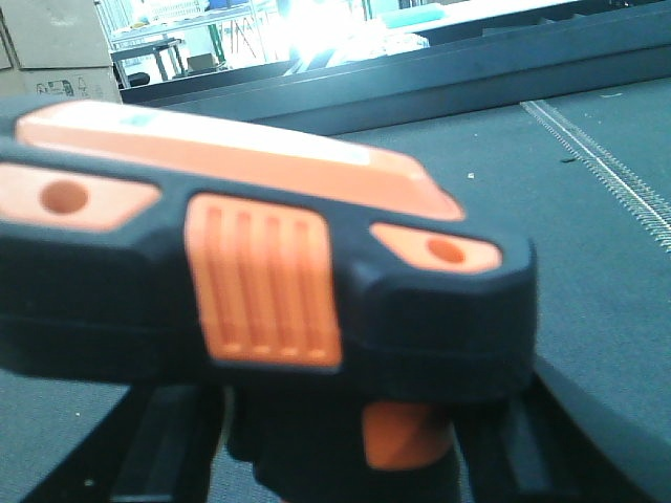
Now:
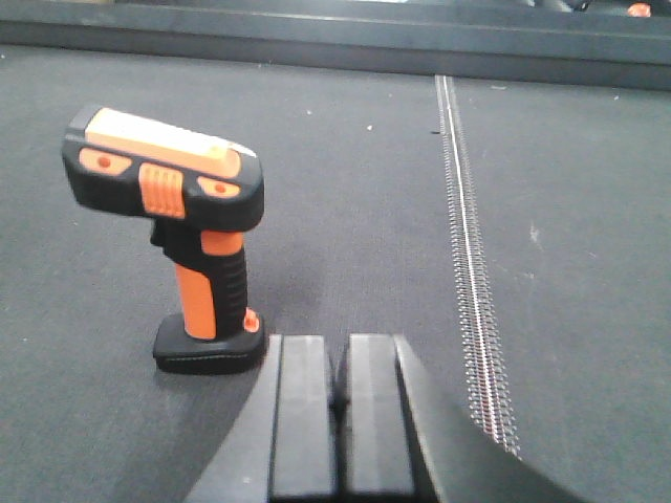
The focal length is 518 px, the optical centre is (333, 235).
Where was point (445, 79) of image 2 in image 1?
[534, 103]
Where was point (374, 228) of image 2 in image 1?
[570, 319]
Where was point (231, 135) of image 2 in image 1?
hidden
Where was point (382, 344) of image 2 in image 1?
out of view
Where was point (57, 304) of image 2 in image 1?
out of view
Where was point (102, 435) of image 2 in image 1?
out of view
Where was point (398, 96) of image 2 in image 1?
[488, 134]
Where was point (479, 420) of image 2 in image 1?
out of view
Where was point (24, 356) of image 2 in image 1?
out of view
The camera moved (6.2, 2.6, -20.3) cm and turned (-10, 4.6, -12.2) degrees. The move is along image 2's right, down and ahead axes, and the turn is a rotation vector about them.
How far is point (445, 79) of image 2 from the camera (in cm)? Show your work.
Same point in image 1: (534, 103)
Lens distortion: small
Without the rotation = (534, 103) rotated by (10, -4.6, 12.2) degrees = (530, 51)
Disparity in x = 530 − 445 = 85 px
Pixels from centre = 530 − 333 = 197 px
Depth = (focal length × move right − pixels from centre × move ahead) ÷ disparity = (518 × 6.2 − 197 × (-20.3)) ÷ 85 = (3211.6 − (-3999.1)) ÷ 85 = 7210.7 ÷ 85 = 84.8 cm
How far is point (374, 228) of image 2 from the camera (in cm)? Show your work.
Same point in image 1: (570, 319)
Lens distortion: small
Without the rotation = (570, 319) rotated by (10, -4.6, 12.2) degrees = (505, 269)
Disparity in x = 505 − 374 = 131 px
Pixels from centre = 505 − 333 = 172 px
Depth = (focal length × move right − pixels from centre × move ahead) ÷ disparity = (518 × 6.2 − 172 × (-20.3)) ÷ 131 = (3211.6 − (-3491.6)) ÷ 131 = 6703.2 ÷ 131 = 51.2 cm
